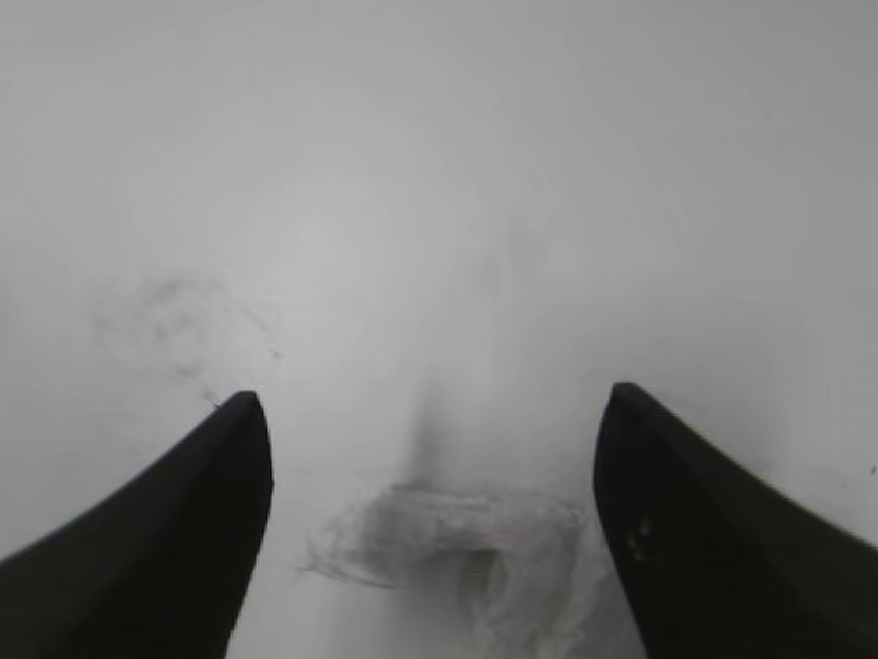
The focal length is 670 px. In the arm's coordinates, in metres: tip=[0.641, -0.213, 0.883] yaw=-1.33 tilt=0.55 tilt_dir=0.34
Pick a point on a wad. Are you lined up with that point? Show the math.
Wad: at (460, 551)
Going straight down, the gripper lands at: (446, 419)
Gap right in the picture: about 0.004 m
Gap up in the picture: about -0.039 m
Picture right, in the arm's axes = (cos(yaw), sin(yaw)) = (cos(-1.33), sin(-1.33)) = (0.238, -0.971)
Picture up, in the arm's axes = (-sin(yaw), cos(yaw)) = (0.971, 0.238)
Move = gap right * picture right + gap up * picture up = 0.004 * (0.238, -0.971) + (-0.039) * (0.971, 0.238) = (-0.037, -0.013) m
Goal = tip + move = (0.641, -0.213) + (-0.037, -0.013) = (0.604, -0.226) m
Length of the move = sqrt((-0.037)^2 + (-0.013)^2) = 0.039 m
Lined up (within 0.02 m)? 0.039 >= 0.02, so no
